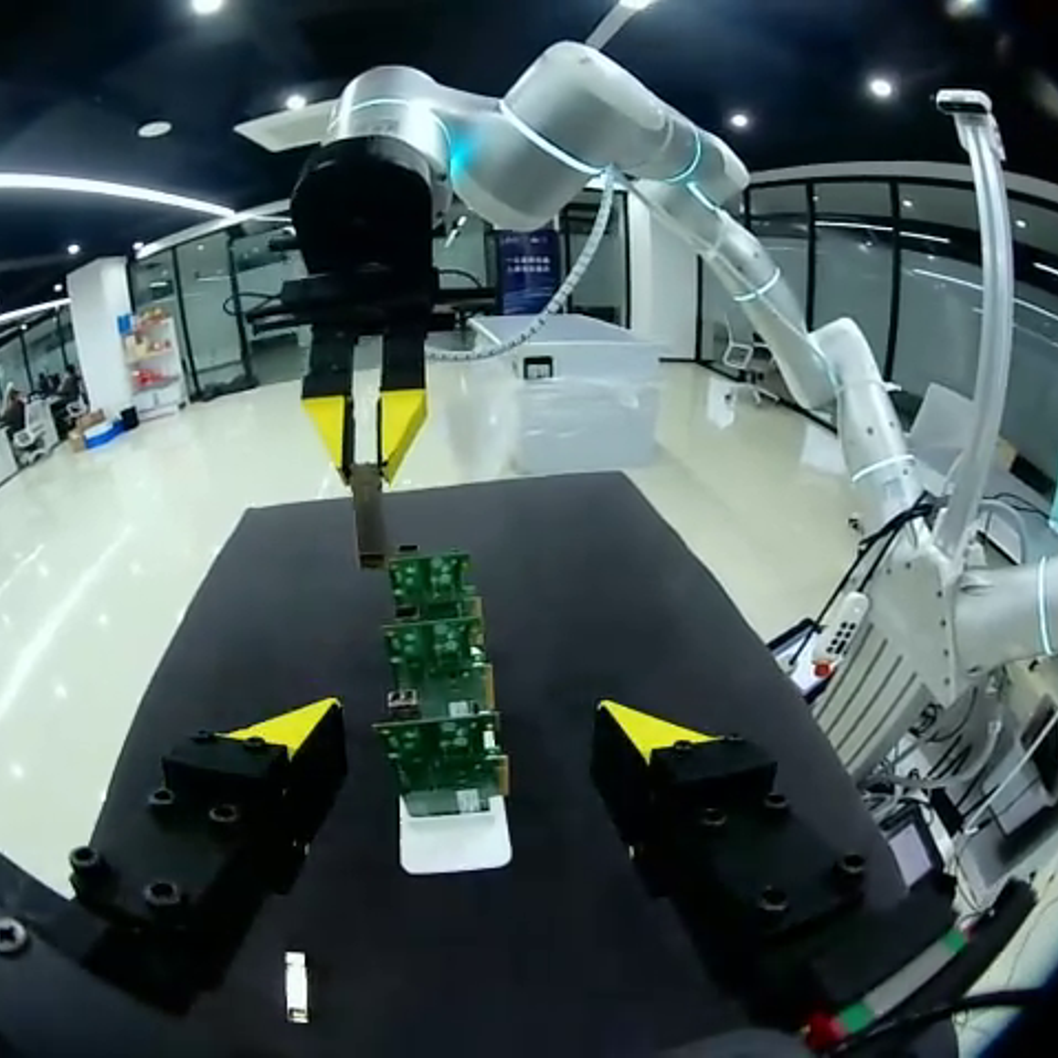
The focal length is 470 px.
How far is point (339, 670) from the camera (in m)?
0.451
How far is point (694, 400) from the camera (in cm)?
403.2
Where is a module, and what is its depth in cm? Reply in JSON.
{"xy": [440, 736], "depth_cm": 23.0}
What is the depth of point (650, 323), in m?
4.782
